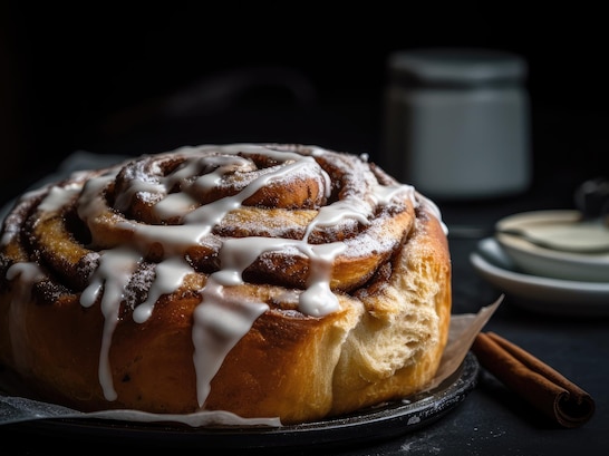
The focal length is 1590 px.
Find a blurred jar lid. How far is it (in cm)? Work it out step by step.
Position in the image: (456, 67)
Edges: (388, 66), (525, 68)
Apparent size = √((525 - 388)² + (68 - 66)²) = 137 px
Actual size ≈ 8.1 cm
Distance from the camera = focal length · actual size / apparent size = 1590 · 8.1 / 137 = 94.0 cm
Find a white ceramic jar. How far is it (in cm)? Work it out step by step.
Position in the image: (457, 123)
Edges: (400, 51), (514, 193)
Apparent size = √((514 - 400)² + (193 - 51)²) = 182 px
Actual size ≈ 10.7 cm
Distance from the camera = focal length · actual size / apparent size = 1590 · 10.7 / 182 = 93.5 cm
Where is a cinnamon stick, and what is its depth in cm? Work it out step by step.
Position in the image: (534, 380)
Edges: (475, 339), (589, 418)
Apparent size = √((589 - 475)² + (418 - 339)²) = 139 px
Actual size ≈ 5.0 cm
Distance from the camera = focal length · actual size / apparent size = 1590 · 5.0 / 139 = 57.2 cm
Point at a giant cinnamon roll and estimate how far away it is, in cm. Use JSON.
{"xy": [222, 284], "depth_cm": 53.1}
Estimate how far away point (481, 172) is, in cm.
93.5
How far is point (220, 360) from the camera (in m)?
0.524
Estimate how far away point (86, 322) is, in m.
0.535
